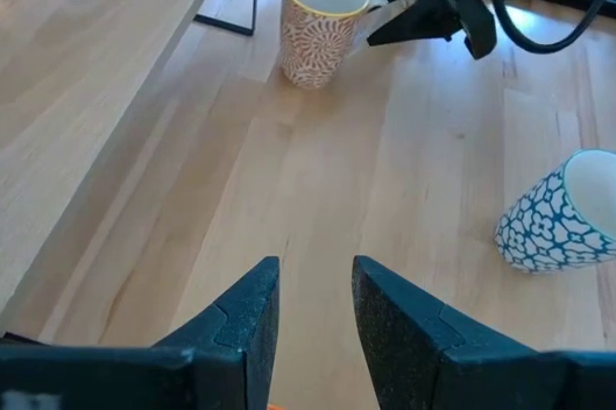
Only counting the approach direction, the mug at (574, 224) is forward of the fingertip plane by 163 mm.
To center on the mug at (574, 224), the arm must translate right.
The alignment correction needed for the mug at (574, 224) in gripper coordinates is 212 mm right and 55 mm down.
